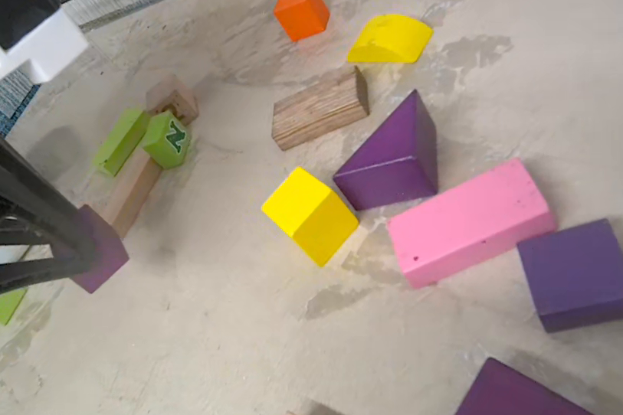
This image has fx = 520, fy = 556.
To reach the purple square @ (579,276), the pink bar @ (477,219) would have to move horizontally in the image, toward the right.
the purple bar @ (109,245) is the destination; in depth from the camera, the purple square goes farther
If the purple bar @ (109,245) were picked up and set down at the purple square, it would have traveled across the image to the right.
